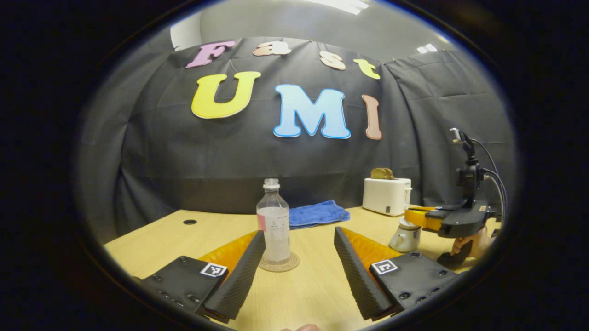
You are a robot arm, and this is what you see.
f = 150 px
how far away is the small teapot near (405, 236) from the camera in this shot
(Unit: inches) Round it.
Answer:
9
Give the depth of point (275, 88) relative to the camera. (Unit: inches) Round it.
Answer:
26
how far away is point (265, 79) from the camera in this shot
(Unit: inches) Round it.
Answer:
26
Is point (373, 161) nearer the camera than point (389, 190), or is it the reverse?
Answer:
point (389, 190)
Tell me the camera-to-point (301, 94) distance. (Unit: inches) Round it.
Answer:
27
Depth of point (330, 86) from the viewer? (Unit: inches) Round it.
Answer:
28
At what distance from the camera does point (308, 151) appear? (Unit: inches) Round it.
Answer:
26
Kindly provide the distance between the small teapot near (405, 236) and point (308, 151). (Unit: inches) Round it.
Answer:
21
